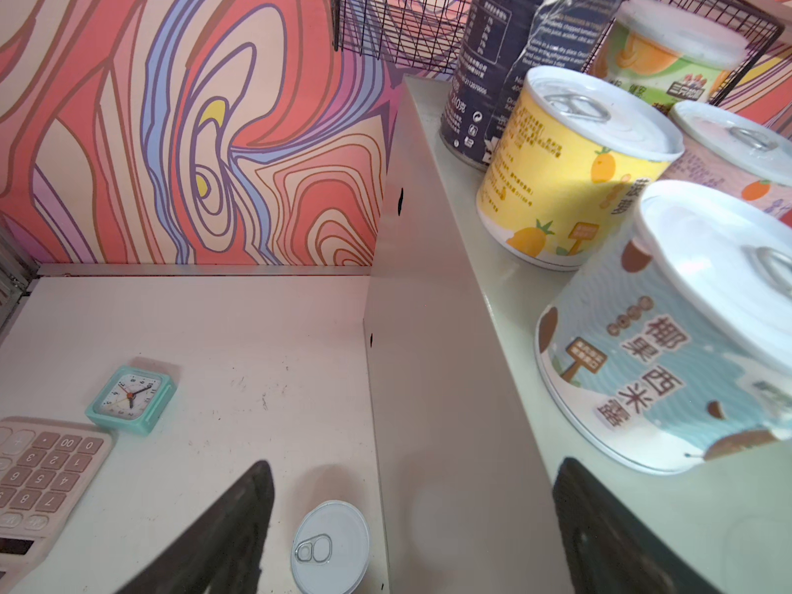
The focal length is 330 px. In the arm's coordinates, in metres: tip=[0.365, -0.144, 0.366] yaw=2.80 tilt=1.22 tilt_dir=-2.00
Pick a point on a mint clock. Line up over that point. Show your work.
Mint clock: pixel (128, 405)
Going straight down, the gripper lands at: (335, 578)
Offset right in the picture ≈ -0.254 m
Offset up in the picture ≈ 0.147 m
Picture right, in the arm's axes = (cos(yaw), sin(yaw)) = (cos(2.80), sin(2.80)) = (-0.942, 0.335)
Picture up, in the arm's axes = (-sin(yaw), cos(yaw)) = (-0.335, -0.942)
Move = offset right × picture right + offset up × picture up = -0.254 × (-0.942, 0.335) + 0.147 × (-0.335, -0.942) = (0.190, -0.224) m
New position = tip + move = (0.365, -0.144) + (0.190, -0.224) = (0.555, -0.368) m
Distance to move = √(0.190² + (-0.224)²) = 0.294 m
Lined up already (within 0.02 m)? 0.294 ≥ 0.02, so no
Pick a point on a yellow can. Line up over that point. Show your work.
Yellow can: pixel (586, 145)
Going straight down, the gripper lands at: (335, 578)
Offset right in the picture ≈ 0.059 m
Offset up in the picture ≈ 0.100 m
Picture right, in the arm's axes = (cos(yaw), sin(yaw)) = (cos(2.80), sin(2.80)) = (-0.942, 0.335)
Picture up, in the arm's axes = (-sin(yaw), cos(yaw)) = (-0.335, -0.942)
Move = offset right × picture right + offset up × picture up = 0.059 × (-0.942, 0.335) + 0.100 × (-0.335, -0.942) = (-0.089, -0.074) m
New position = tip + move = (0.365, -0.144) + (-0.089, -0.074) = (0.276, -0.218) m
Distance to move = √((-0.089)² + (-0.074)²) = 0.116 m
Lined up already (within 0.02 m)? 0.116 ≥ 0.02, so no
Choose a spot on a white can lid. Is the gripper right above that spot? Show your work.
White can lid: pixel (596, 110)
Going straight down, the gripper lands at: (335, 578)
Offset right in the picture ≈ 0.074 m
Offset up in the picture ≈ 0.132 m
Picture right, in the arm's axes = (cos(yaw), sin(yaw)) = (cos(2.80), sin(2.80)) = (-0.942, 0.335)
Picture up, in the arm's axes = (-sin(yaw), cos(yaw)) = (-0.335, -0.942)
Move = offset right × picture right + offset up × picture up = 0.074 × (-0.942, 0.335) + 0.132 × (-0.335, -0.942) = (-0.114, -0.100) m
New position = tip + move = (0.365, -0.144) + (-0.114, -0.100) = (0.251, -0.244) m
Distance to move = √((-0.114)² + (-0.100)²) = 0.152 m
Lined up (within 0.02 m)? 0.152 ≥ 0.02, so no
